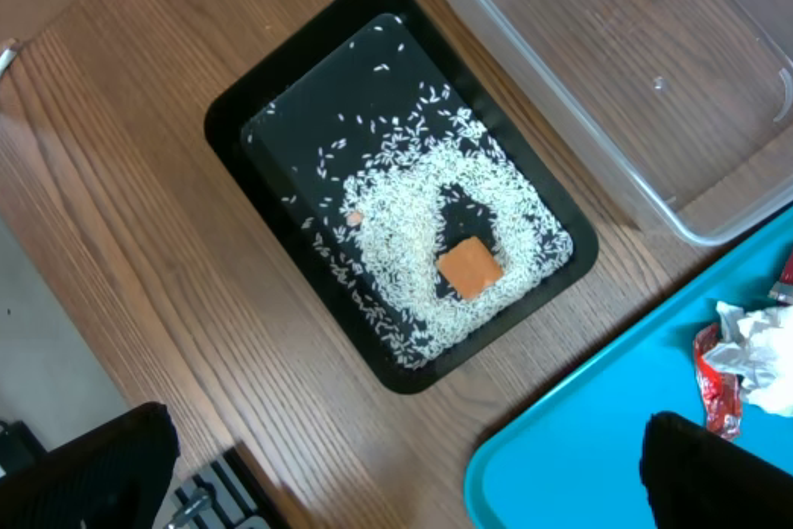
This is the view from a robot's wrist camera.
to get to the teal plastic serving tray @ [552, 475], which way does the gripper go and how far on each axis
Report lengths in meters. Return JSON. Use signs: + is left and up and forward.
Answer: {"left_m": -0.110, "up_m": -0.247, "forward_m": 0.197}
